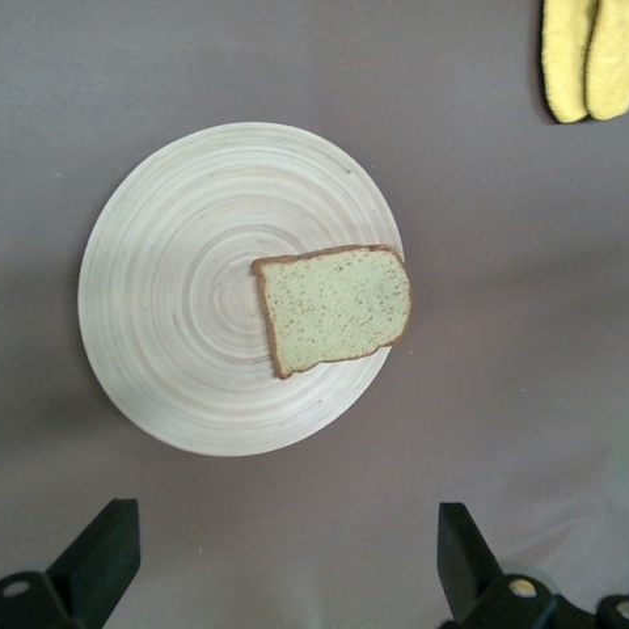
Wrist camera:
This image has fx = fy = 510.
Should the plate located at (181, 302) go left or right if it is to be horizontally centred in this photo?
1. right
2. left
1.
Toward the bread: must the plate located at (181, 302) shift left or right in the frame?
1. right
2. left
1.
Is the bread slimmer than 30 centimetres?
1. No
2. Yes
2.
